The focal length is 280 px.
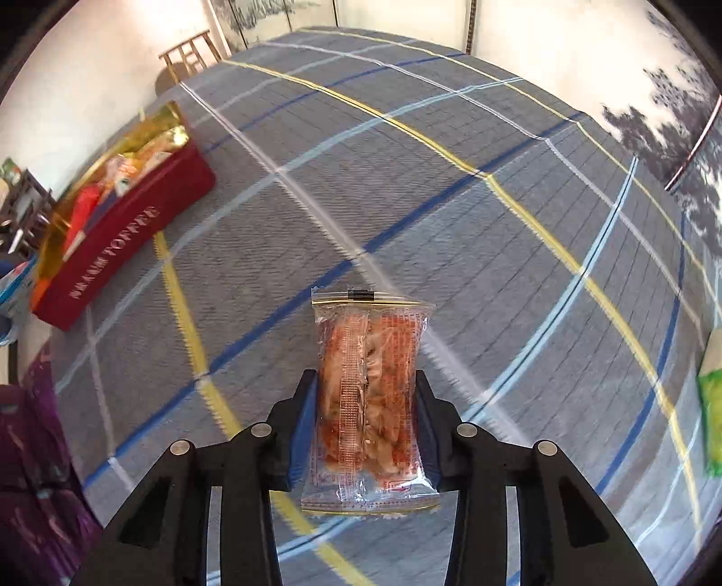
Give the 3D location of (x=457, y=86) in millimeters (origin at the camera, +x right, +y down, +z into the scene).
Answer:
(112, -257, 235)

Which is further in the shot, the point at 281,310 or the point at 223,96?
the point at 223,96

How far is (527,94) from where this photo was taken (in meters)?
0.235

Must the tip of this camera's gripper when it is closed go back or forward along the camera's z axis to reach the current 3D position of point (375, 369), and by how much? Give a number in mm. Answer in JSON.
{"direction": "back", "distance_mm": 20}

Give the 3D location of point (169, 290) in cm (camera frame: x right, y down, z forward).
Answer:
(-13.3, -1.1, 15.9)

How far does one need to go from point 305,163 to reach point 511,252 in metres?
0.160

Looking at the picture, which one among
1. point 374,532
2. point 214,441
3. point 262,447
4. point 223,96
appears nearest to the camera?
point 262,447

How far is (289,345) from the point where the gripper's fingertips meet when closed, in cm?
4.3

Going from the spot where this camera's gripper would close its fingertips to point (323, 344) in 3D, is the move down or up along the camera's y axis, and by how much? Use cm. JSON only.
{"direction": "up", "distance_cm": 2.0}

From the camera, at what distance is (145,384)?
13.6 cm

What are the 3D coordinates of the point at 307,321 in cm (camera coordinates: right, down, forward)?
(-2.9, 0.8, 14.3)

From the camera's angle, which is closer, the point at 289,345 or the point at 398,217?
the point at 289,345

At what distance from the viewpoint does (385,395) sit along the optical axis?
10.5cm

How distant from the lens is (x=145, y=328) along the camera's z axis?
15.0cm

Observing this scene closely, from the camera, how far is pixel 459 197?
166 mm

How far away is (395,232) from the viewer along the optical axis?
0.521 ft

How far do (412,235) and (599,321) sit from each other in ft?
0.445

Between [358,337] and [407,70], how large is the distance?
0.349 metres

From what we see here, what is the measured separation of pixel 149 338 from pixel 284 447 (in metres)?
0.144

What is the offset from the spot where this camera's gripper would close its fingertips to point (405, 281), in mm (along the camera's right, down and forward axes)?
(22, -50, 19)

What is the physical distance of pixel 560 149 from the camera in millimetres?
187

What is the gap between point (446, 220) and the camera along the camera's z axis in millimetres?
160

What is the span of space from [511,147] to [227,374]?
27.2cm

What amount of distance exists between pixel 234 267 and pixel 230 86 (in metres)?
0.360

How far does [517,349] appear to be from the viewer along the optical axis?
12.9 centimetres

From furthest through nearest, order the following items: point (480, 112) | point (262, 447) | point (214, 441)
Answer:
point (480, 112) → point (214, 441) → point (262, 447)

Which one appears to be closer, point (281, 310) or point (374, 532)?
point (374, 532)
